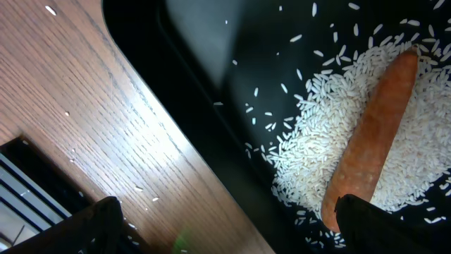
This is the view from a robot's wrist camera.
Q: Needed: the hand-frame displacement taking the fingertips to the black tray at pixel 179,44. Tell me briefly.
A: That's 3.0 cm left, 5.5 cm up and 8.3 cm forward.
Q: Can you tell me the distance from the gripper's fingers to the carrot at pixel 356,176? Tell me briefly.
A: It measures 9.7 cm.
